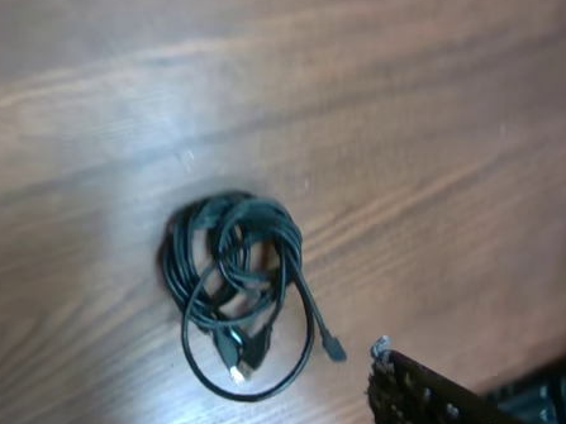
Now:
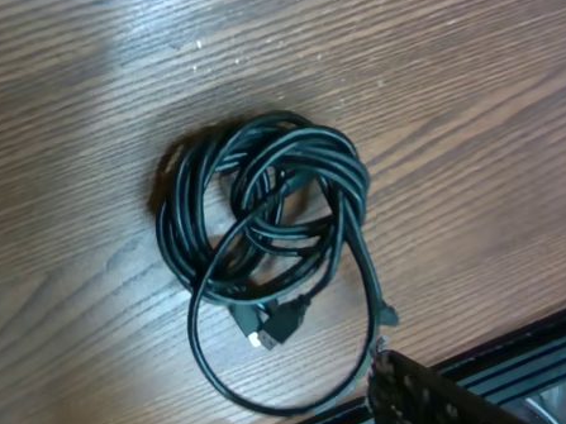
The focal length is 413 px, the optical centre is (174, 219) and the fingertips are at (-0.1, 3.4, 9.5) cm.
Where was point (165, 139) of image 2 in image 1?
[168, 210]
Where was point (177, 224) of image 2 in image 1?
[176, 261]
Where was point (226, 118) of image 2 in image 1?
[208, 199]
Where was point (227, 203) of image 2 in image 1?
[210, 255]
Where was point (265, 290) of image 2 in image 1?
[238, 317]
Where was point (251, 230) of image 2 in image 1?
[227, 273]
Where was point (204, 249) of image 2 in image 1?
[193, 279]
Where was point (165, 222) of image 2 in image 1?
[167, 261]
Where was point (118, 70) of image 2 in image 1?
[139, 167]
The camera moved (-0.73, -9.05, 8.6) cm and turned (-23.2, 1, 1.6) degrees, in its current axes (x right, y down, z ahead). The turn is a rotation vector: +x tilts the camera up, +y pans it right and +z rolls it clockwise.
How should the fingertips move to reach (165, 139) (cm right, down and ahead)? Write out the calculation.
Same point in image 1: (168, 210)
Lens distortion: small
With the camera's turn undone = (168, 210) rotated by (23.2, -1, -1.6) degrees = (157, 32)
Parallax in y = 32 - 139 = -107 px
Pixels from centre = 32 - 219 = -187 px
Depth = (focal length * move down - pixels from centre * move ahead) / parallax = (413 * (-9.05) - (-187) * 8.6) / (-107) = (-3737.65 - (-1608.2)) / (-107) = -2129.45 / (-107) = 19.9 cm
Right of the camera = (x - centre x) * depth / focal length = (165 - 174) * 19.9 / 413 = -0.4 cm
Down from the camera = (y - centre y) * depth / focal length = (139 - 219) * 19.9 / 413 = -3.9 cm
Offset = (right, down, depth) - fingertips = (-0.4, -3.9, 19.9) - (-0.1, 3.4, 9.5) = (-0.3, -7.3, 10.4) cm
Between the fingers? no
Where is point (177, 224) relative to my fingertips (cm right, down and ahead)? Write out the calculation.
Same point in image 1: (176, 261)
Lens distortion: small
With the camera's turn undone = (176, 261) rotated by (23.2, -1, -1.6) degrees = (167, 90)
Parallax in y = 90 - 224 = -134 px
Pixels from centre = 90 - 219 = -129 px
Depth = (focal length * move down - pixels from centre * move ahead) / parallax = (413 * (-9.05) - (-129) * 8.6) / (-134) = (-3737.65 - (-1109.4)) / (-134) = -2628.25 / (-134) = 19.6 cm
Right of the camera = (x - centre x) * depth / focal length = (177 - 174) * 19.6 / 413 = 0.1 cm
Down from the camera = (y - centre y) * depth / focal length = (224 - 219) * 19.6 / 413 = 0.2 cm
Offset = (right, down, depth) - fingertips = (0.1, 0.2, 19.6) - (-0.1, 3.4, 9.5) = (0.2, -3.2, 10.1) cm
Between the fingers? no
